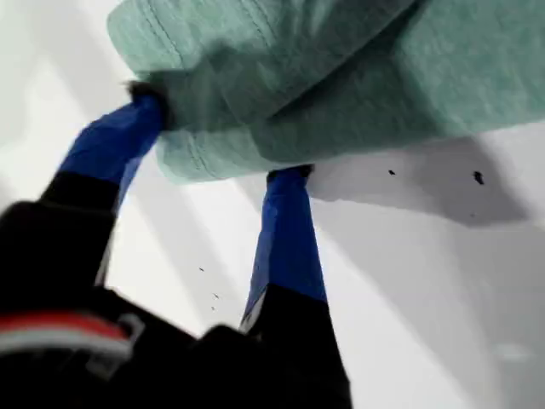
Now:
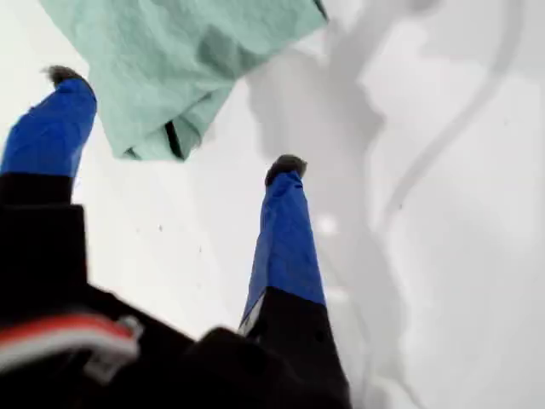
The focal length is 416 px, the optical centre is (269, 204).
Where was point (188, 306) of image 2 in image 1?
[374, 366]
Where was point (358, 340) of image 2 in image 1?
out of view
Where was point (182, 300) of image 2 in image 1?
[363, 354]
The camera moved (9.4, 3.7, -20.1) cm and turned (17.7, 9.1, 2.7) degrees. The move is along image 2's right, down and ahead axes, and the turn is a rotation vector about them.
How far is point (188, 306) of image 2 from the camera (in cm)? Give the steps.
Same point in image 1: (374, 366)
Lens distortion: small
Corrected for the turn = (374, 366) rotated by (-17.7, -9.1, -2.7) degrees = (331, 527)
Shift in y = 527 - 306 = 221 px
Pixels from centre = 527 - 204 = 323 px
Depth = (focal length × move down - pixels from centre × move ahead) / shift = (416 × 3.7 - 323 × (-20.1)) / 221 = (1539.2 - (-6492.3)) / 221 = 8031.5 / 221 = 36.3 cm
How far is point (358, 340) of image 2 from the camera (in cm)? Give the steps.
Same point in image 1: out of view, so can't triangulate
Depth ≈ 30.5 cm
